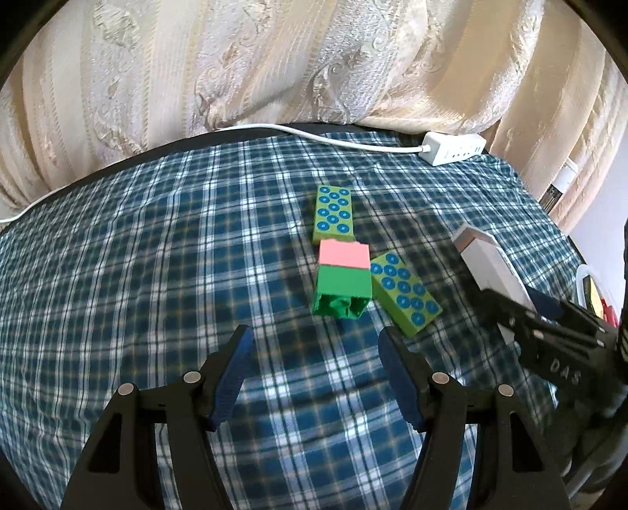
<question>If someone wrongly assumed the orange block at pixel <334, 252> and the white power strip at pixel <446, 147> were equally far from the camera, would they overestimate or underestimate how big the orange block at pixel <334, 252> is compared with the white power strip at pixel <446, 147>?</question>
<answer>overestimate</answer>
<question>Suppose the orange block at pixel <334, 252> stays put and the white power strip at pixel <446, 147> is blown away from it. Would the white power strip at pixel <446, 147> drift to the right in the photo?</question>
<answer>yes</answer>
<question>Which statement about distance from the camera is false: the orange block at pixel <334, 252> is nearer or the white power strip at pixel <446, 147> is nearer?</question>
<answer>the white power strip is nearer</answer>
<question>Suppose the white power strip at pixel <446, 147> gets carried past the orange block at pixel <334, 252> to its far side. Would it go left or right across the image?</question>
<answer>left</answer>
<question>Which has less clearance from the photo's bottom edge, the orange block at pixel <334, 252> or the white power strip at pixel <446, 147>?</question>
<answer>the orange block</answer>
